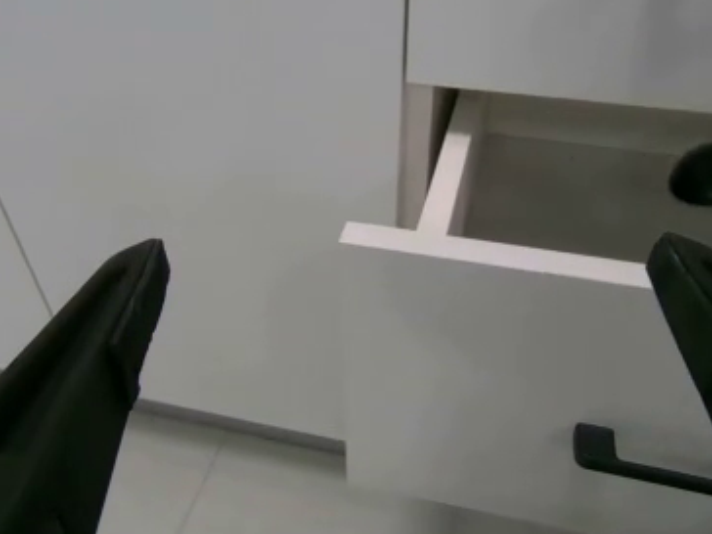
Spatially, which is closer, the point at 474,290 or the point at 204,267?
the point at 474,290

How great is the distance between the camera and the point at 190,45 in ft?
1.530

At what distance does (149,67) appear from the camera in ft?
1.592

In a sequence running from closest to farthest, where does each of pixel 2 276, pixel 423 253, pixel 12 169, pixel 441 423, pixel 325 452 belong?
1. pixel 423 253
2. pixel 441 423
3. pixel 12 169
4. pixel 2 276
5. pixel 325 452

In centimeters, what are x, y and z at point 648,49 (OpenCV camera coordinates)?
(18.1, -13.4, 39.5)

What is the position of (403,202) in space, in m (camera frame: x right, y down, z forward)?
(0.037, -0.051, 0.507)

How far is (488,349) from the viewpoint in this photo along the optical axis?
1.108 ft

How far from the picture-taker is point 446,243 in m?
0.314

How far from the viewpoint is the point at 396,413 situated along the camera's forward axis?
15.28 inches

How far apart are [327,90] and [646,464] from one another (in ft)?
1.060

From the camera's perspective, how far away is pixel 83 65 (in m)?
0.499

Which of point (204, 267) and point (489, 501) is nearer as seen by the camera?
point (489, 501)

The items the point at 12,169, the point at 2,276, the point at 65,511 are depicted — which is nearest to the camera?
the point at 65,511

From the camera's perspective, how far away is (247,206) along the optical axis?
0.541m

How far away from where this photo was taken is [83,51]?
492 mm

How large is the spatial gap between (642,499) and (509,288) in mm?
184

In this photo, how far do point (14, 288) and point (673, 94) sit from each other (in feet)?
2.130

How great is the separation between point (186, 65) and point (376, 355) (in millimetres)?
267

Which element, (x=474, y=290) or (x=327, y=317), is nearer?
(x=474, y=290)

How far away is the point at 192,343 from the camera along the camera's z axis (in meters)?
0.667

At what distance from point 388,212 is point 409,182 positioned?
0.100 ft

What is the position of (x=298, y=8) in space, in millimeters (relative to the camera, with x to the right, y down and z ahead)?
(-39, -172, 432)

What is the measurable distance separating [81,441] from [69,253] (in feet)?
1.952
